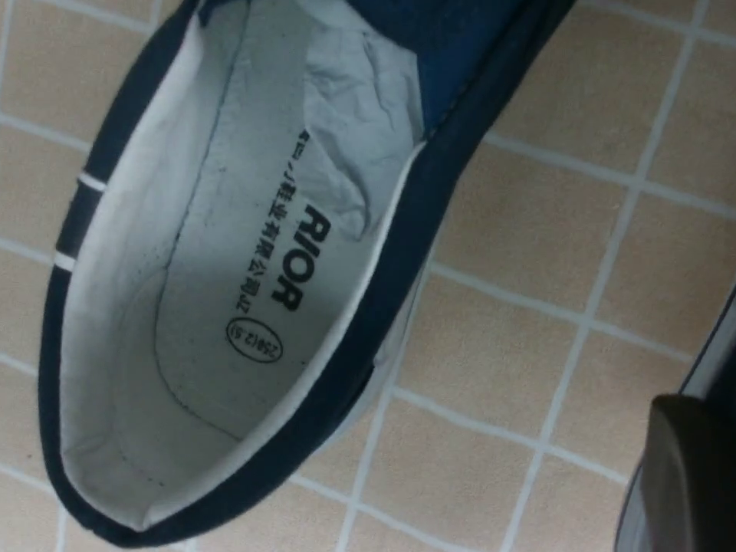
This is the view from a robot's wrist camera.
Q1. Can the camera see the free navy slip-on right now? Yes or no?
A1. yes

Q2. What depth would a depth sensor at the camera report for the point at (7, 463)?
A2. 251 millimetres

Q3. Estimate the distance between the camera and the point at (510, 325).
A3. 192 millimetres

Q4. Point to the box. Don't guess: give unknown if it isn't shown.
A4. unknown

